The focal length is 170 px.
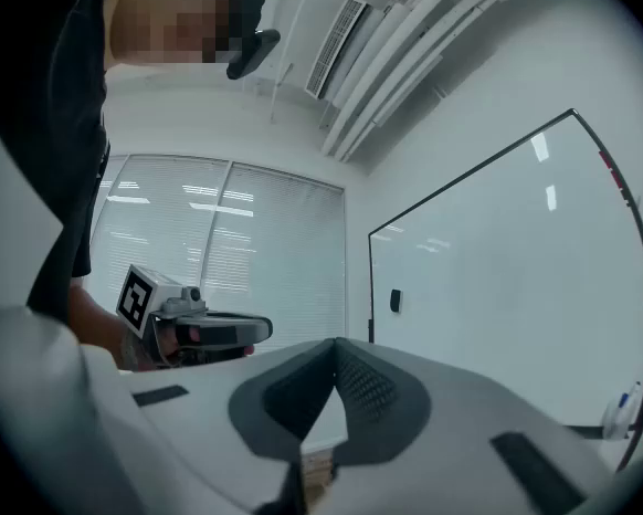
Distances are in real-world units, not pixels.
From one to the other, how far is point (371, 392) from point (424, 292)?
0.753 m

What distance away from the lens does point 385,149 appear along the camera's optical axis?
1527mm

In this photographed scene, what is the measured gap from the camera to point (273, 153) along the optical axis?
1.489 m

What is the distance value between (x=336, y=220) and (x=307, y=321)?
934mm

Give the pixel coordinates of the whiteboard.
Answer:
(510, 273)

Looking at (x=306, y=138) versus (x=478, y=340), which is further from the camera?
(x=306, y=138)

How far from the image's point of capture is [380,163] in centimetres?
158.5

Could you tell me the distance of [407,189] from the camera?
1198 mm

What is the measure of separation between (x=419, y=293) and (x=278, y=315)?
3.191ft

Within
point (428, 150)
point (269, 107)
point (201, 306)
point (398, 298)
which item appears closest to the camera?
point (201, 306)

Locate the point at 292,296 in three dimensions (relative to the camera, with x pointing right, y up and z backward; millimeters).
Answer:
(-230, -305, -1277)

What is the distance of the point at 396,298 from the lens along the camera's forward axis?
0.790m

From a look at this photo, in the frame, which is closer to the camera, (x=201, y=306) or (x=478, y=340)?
(x=201, y=306)

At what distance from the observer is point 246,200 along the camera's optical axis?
1319mm

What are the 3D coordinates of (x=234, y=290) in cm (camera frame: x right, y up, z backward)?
(-63.7, -23.8, -115.0)

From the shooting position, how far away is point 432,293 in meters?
0.623

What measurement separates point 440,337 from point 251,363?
755 millimetres

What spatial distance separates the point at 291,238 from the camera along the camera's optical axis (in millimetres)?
1376
